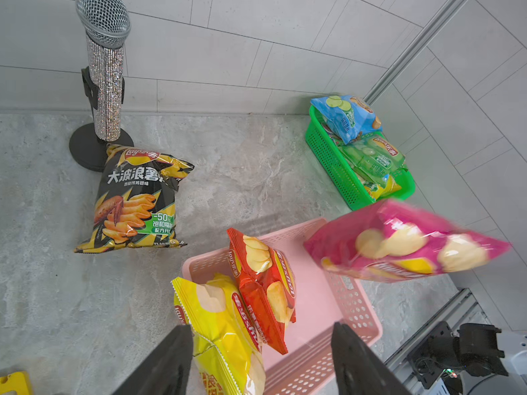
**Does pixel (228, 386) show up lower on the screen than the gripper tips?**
Yep

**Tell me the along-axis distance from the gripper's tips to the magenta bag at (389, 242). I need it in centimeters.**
18.5 cm

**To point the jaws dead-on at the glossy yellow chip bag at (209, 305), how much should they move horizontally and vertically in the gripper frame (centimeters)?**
Left 6.1 cm and down 12.2 cm

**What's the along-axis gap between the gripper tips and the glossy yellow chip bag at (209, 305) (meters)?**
0.116 m

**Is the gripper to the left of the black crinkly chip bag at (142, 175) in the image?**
Nope

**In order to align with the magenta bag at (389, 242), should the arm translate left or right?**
Right

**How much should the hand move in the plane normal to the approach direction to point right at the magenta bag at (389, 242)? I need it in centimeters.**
Right 17.0 cm and down 9.1 cm

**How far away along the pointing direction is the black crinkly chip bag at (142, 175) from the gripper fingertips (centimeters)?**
30.5 cm

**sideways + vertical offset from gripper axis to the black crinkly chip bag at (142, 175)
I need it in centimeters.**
Left 20.9 cm and down 4.6 cm

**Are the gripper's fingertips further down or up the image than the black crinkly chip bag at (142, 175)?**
Down

